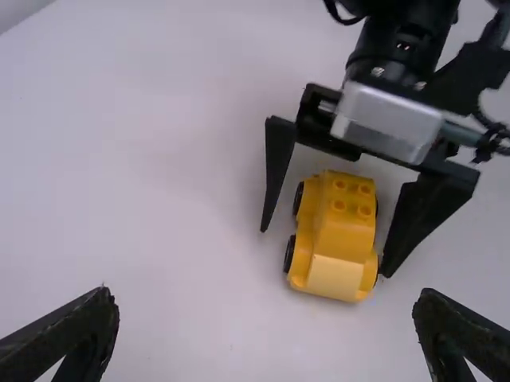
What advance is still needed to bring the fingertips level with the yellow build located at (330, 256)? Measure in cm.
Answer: 8.7
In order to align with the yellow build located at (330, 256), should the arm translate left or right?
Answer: right
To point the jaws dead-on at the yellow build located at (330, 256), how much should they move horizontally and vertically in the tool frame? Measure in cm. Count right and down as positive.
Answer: 4.2, 4.8
